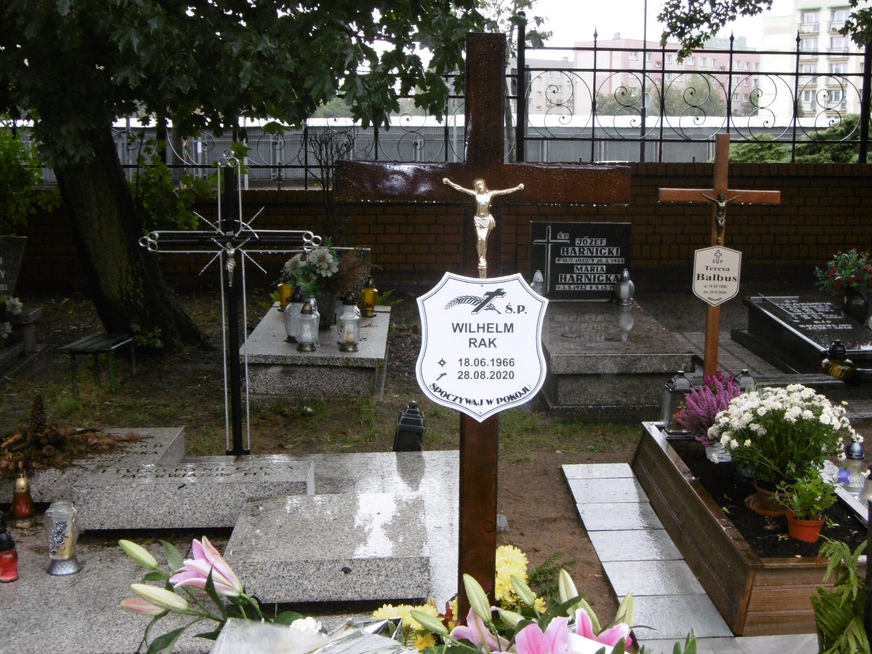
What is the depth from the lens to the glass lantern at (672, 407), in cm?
504.2
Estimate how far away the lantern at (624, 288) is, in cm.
781.2
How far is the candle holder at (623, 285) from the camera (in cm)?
781.2
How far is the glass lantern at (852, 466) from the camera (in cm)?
520.4
